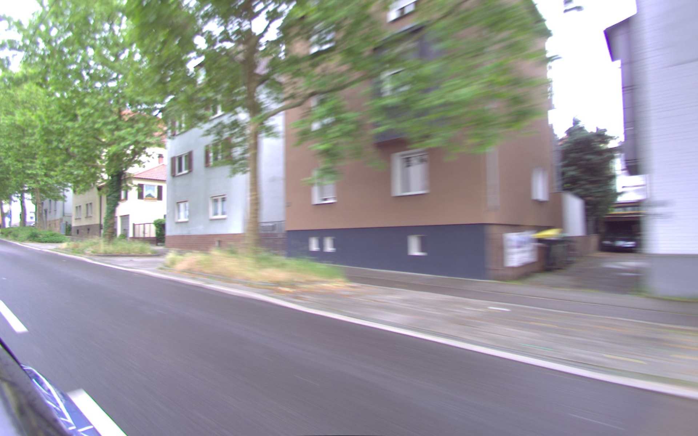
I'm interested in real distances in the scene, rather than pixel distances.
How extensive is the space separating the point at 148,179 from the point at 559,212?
3169 cm

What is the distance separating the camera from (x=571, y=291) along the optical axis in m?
8.98

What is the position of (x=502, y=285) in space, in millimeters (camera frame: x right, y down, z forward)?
(4498, 1879, 10268)

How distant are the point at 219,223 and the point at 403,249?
494 inches

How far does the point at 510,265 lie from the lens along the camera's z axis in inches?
463

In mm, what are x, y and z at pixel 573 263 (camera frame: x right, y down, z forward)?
(10314, 2020, 16277)

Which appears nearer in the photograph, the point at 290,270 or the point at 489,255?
the point at 290,270

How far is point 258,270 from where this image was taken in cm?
876

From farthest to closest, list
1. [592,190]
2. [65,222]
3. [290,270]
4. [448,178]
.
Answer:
1. [65,222]
2. [592,190]
3. [448,178]
4. [290,270]

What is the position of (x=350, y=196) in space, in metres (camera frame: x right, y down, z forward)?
(0.30, -0.78, 14.33)

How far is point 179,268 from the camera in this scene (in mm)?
10393

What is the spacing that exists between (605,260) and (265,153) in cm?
1861

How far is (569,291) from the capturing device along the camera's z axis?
9.09 metres

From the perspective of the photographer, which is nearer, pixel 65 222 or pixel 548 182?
pixel 548 182

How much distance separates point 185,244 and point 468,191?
62.8 feet

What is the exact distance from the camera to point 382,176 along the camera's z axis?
13.3 meters

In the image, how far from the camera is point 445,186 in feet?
38.4

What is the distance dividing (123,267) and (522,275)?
13.1 meters

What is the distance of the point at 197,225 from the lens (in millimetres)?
22816

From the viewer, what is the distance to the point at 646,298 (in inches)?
324

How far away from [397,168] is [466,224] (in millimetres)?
3294

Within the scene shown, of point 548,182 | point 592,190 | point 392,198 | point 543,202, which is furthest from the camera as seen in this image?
point 592,190

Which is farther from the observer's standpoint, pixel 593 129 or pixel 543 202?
pixel 593 129
